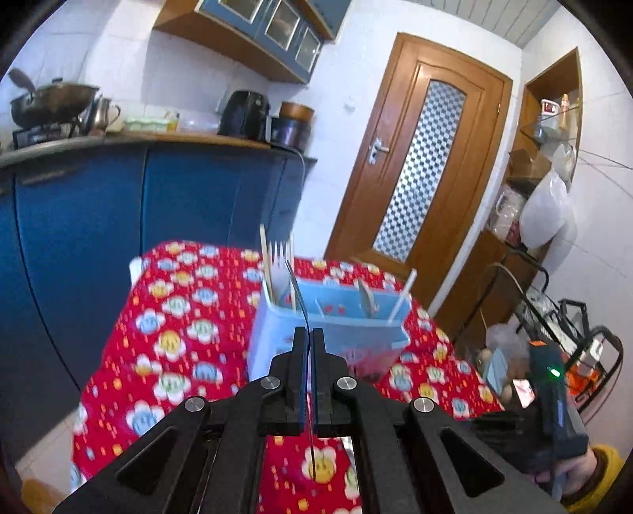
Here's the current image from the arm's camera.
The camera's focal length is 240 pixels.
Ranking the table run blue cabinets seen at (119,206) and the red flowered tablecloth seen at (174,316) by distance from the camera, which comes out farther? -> table run blue cabinets
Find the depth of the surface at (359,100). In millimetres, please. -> 1309
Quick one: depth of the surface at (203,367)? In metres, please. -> 0.255
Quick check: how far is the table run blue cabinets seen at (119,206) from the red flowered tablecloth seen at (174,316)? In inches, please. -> 16.9
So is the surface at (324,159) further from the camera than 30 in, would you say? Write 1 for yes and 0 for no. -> 1
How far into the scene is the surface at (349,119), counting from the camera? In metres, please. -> 1.386
